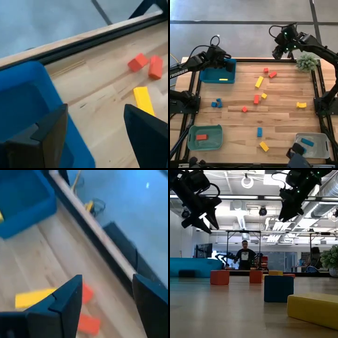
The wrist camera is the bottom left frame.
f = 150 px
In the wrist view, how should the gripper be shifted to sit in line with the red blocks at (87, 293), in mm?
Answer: 25 mm left; 135 mm down
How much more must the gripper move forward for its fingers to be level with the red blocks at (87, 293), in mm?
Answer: Approximately 174 mm
